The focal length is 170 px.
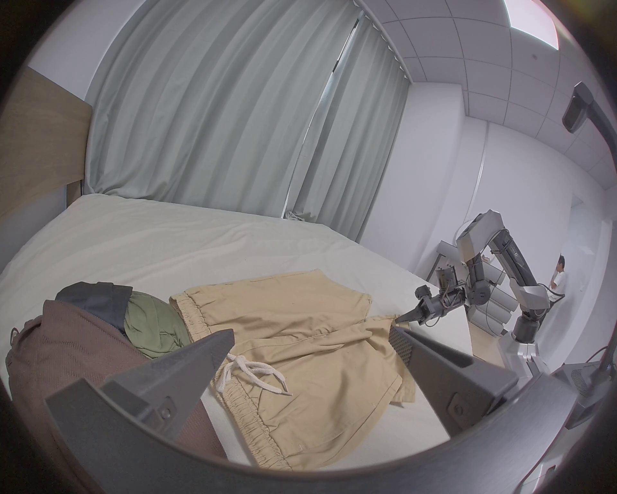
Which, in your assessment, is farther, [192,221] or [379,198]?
[379,198]

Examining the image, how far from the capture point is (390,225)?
210.8 cm

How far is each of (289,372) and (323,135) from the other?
1.608 meters

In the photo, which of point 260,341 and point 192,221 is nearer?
point 260,341

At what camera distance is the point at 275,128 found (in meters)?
1.022

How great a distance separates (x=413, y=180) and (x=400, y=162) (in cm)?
29.2

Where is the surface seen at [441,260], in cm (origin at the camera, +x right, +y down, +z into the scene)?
(189.7, 18.3, 198.4)

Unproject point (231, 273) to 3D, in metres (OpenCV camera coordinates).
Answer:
(-0.206, 0.070, 0.419)

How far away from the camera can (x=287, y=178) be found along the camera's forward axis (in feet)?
4.232

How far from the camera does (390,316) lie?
459mm

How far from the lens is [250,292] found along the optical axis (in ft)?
1.174

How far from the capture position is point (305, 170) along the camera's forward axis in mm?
1361

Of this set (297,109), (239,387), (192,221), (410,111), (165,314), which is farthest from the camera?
(410,111)

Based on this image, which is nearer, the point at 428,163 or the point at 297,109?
the point at 297,109

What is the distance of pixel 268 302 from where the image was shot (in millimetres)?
353

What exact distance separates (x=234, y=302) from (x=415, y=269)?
2532 mm

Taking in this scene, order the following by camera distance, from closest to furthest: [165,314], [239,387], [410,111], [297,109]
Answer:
[239,387], [165,314], [297,109], [410,111]

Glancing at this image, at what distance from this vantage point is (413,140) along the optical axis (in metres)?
1.784

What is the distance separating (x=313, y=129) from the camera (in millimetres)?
1194

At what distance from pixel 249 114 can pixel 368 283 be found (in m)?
1.203

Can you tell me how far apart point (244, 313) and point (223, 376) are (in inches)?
4.03

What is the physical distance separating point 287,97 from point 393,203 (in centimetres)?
177.4

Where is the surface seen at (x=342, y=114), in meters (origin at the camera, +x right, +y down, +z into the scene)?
(0.306, -1.193, 1.248)
